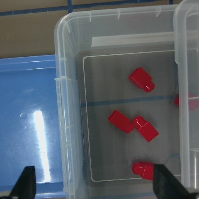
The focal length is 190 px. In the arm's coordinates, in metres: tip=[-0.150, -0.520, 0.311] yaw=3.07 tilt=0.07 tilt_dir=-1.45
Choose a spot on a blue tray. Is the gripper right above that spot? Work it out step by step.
Blue tray: pixel (7, 124)
Going straight down, the gripper lands at: (85, 119)
Offset right in the picture ≈ -0.194 m
Offset up in the picture ≈ -0.012 m
Picture right, in the arm's axes = (cos(yaw), sin(yaw)) = (cos(3.07), sin(3.07)) = (-0.997, 0.072)
Picture up, in the arm's axes = (-sin(yaw), cos(yaw)) = (-0.072, -0.997)
Move = offset right × picture right + offset up × picture up = -0.194 × (-0.997, 0.072) + (-0.012) × (-0.072, -0.997) = (0.194, -0.002) m
Goal = tip + move = (-0.150, -0.520) + (0.194, -0.002) = (0.044, -0.522) m
Length of the move = √(0.194² + (-0.002)²) = 0.194 m
Lined up (within 0.02 m)? 0.194 ≥ 0.02, so no
